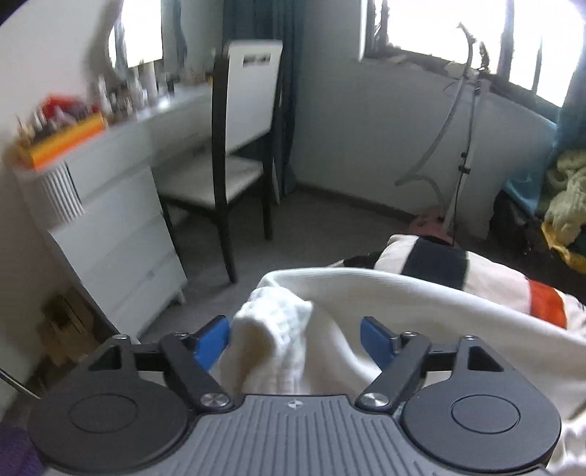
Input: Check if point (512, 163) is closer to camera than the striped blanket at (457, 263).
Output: No.
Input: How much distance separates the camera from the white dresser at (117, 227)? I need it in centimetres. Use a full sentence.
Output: From where the picture was taken, the white dresser at (117, 227) is about 75.8 centimetres away.
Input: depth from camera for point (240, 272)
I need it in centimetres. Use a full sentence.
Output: The range from the camera to point (240, 272) is 128.1 centimetres.
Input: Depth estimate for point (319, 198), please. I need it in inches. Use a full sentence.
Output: The z-distance from the camera to point (319, 198) is 68.1 inches.
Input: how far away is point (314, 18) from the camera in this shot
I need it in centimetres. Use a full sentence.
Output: Measured from the camera, point (314, 18) is 108.2 centimetres away.
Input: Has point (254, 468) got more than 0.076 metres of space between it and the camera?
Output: No.
